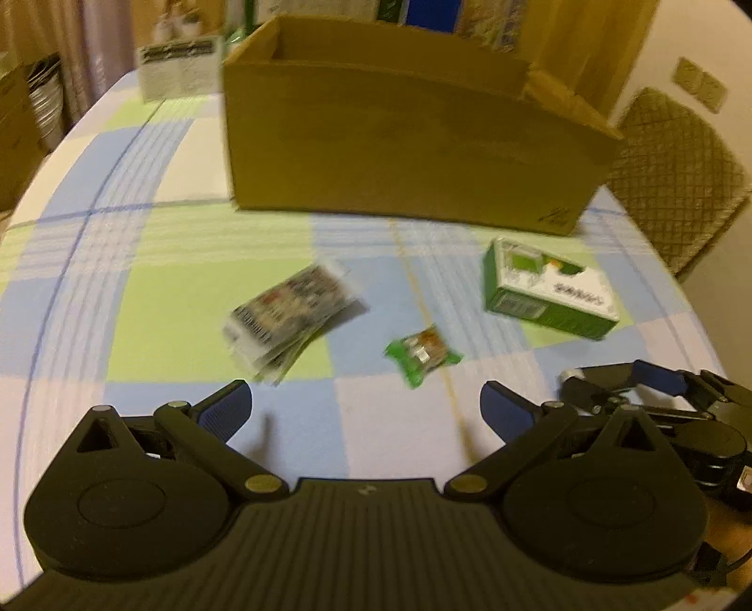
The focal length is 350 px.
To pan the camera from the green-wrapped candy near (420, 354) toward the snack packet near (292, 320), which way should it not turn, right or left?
Right.
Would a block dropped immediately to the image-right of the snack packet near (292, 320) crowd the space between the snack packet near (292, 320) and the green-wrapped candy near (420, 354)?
Yes.
